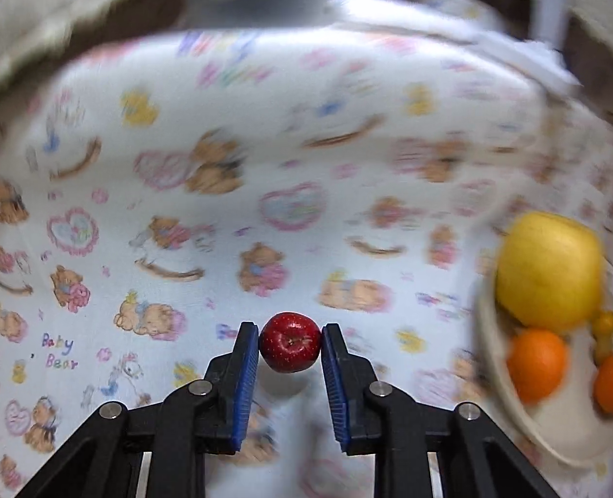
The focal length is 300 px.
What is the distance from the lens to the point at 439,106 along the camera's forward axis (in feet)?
0.485

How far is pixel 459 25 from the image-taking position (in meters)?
0.171

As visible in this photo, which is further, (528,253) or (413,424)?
(528,253)

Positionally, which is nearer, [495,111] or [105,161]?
[105,161]

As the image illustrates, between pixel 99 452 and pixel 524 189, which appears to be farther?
pixel 524 189

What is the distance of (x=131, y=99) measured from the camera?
109 millimetres

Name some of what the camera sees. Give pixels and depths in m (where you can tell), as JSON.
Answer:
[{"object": "cream shallow plate", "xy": [532, 436]}, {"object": "yellow apple", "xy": [549, 270]}, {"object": "teddy-bear print cloth", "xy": [171, 182], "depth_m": 0.148}, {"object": "small red apple-like fruit", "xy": [290, 342], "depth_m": 0.116}]

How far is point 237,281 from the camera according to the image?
0.625 feet

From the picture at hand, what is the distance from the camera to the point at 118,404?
0.205 ft

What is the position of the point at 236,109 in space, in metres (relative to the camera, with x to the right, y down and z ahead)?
(-0.032, -0.066, 0.127)

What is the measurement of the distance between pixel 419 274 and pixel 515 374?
0.104 m

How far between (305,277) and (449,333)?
0.107 m

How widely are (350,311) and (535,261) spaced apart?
0.403 feet

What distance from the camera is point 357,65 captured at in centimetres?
12.5

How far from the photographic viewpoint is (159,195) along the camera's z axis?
15.1 centimetres

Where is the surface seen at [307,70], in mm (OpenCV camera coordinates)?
(2, -83, 122)

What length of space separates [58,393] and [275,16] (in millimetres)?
249

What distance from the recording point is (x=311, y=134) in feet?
0.481
